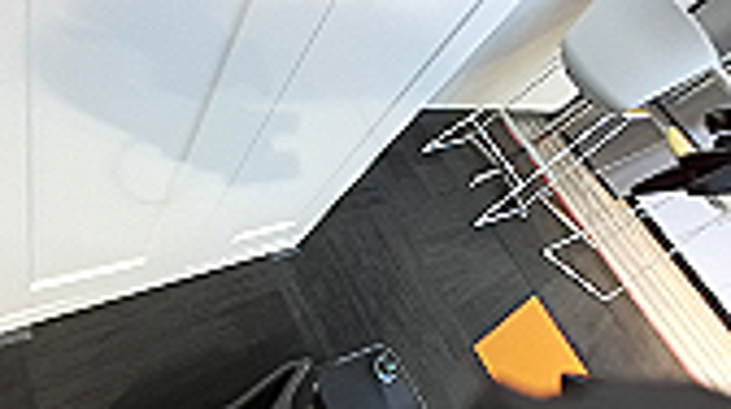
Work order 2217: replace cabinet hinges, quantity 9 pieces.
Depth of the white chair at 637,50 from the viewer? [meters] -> around 1.419 m
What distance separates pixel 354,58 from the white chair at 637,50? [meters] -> around 1.356 m
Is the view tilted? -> Yes, it is tilted.
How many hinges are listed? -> The work order lists 9 pieces.
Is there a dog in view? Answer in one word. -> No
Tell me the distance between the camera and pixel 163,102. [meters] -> around 0.491 m
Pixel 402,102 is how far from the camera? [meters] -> around 0.811 m
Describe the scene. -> The view is tilted, showing an indoor space with a dark floor and glossy white panels on the left. A pale seat with thin metal legs is at the upper right, near a light wood-toned strip. A flat orange item and some dark objects are near the bottom.
